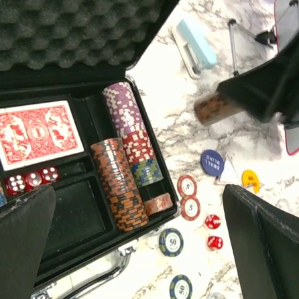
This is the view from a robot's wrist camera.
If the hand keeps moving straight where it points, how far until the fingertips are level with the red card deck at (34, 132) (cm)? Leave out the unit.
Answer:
14.1
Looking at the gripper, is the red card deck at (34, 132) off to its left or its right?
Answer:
left
